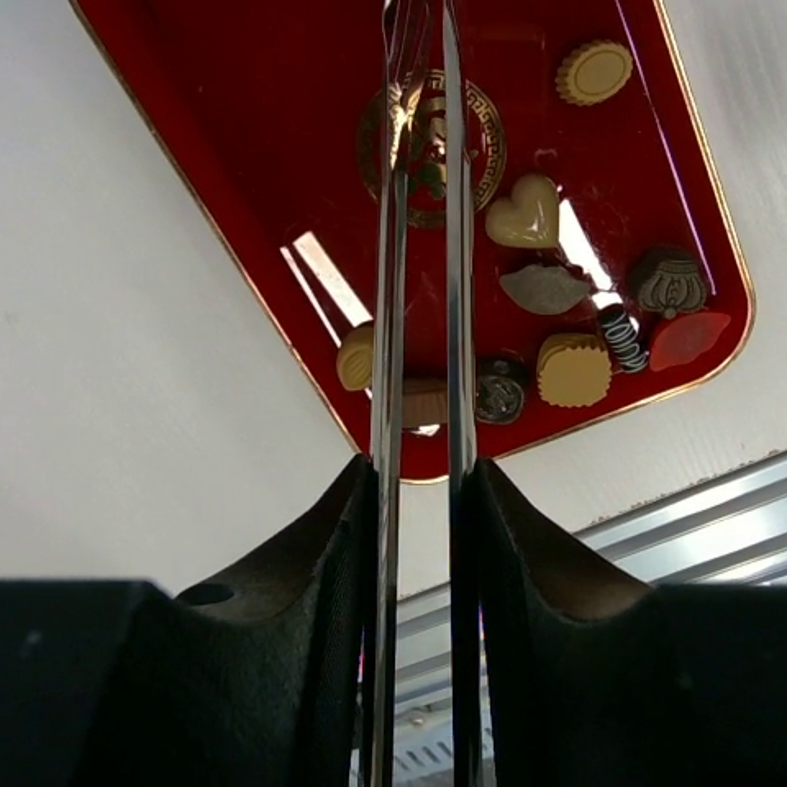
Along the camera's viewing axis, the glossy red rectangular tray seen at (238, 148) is twenty-four centimetres out.
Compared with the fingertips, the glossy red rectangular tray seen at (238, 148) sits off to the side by seven centimetres to the left.
